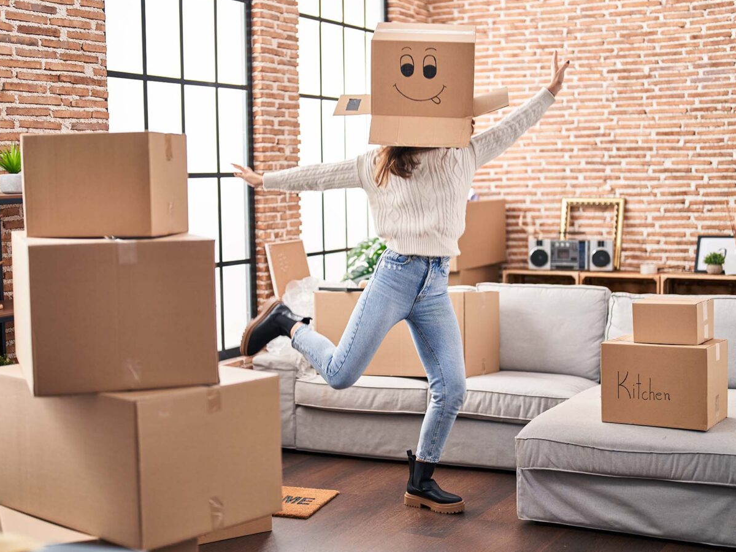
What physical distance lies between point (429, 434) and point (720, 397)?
1.08 metres

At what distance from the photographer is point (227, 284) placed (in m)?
5.49

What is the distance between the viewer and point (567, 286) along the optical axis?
14.2ft

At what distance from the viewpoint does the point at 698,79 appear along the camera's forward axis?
6845 mm

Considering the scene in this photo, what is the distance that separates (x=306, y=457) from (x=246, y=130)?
2.24 metres

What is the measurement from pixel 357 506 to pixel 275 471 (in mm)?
1407

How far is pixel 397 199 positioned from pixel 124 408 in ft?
4.72

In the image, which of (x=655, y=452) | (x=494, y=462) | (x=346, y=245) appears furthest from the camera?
(x=346, y=245)

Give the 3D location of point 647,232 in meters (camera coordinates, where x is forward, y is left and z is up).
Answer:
(7.12, -2.21, 0.34)

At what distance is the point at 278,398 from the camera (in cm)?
230

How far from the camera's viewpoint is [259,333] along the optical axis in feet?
11.7

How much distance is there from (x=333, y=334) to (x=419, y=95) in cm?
168

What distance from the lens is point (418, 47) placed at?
2.98m

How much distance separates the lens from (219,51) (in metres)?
5.43

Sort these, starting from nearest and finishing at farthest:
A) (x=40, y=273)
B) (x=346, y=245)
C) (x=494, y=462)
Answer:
1. (x=40, y=273)
2. (x=494, y=462)
3. (x=346, y=245)

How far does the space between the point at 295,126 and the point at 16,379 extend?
3.83 metres

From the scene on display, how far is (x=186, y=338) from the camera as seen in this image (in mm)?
2156

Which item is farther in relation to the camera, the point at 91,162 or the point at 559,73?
the point at 559,73

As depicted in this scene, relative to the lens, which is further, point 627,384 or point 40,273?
point 627,384

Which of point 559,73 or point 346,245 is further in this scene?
point 346,245

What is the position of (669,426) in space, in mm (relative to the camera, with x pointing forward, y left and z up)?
(3265, -1091, -545)

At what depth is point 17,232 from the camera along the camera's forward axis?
8.06 feet

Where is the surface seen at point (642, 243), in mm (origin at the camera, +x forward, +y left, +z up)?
(7144, -2176, 255)
